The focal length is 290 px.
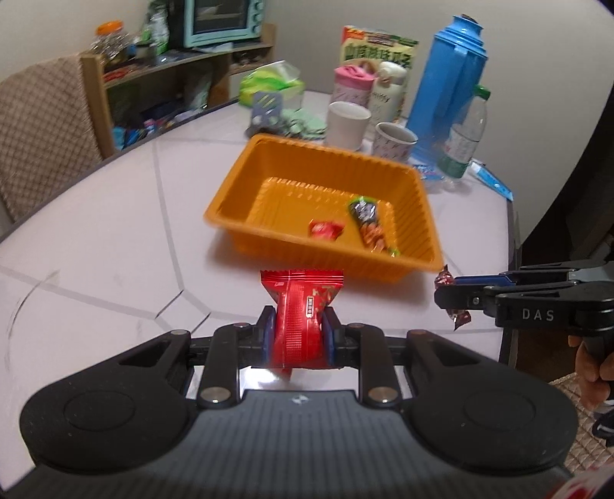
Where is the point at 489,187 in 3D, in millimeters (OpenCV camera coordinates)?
(470, -135, 587)

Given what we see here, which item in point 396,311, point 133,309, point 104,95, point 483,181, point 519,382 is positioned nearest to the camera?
point 519,382

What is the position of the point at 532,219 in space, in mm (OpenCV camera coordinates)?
(1094, -106, 1010)

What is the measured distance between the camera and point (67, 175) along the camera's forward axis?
2.609ft

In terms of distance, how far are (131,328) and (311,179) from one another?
0.346m

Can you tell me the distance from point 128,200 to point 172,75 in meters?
1.163

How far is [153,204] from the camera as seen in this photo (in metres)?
0.398

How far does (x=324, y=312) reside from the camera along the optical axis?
0.471 feet

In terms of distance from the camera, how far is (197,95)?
116.2cm

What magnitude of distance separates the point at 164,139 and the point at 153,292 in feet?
1.229

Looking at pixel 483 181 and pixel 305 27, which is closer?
pixel 483 181

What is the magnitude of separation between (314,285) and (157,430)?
12.4 cm

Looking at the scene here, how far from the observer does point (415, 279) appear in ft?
1.208

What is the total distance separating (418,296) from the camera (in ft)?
1.146

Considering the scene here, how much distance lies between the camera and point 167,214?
388mm

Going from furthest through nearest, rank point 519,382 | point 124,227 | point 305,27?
point 305,27, point 124,227, point 519,382

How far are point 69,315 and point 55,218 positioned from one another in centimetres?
20.3

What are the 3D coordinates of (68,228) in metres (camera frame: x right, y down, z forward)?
(-0.359, -0.022, 0.340)

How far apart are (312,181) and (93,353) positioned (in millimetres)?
401

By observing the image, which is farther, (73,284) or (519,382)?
(73,284)

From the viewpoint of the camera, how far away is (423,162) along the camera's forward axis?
597 mm

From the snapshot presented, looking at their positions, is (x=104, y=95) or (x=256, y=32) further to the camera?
(x=256, y=32)

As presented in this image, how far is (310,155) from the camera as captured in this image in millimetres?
440
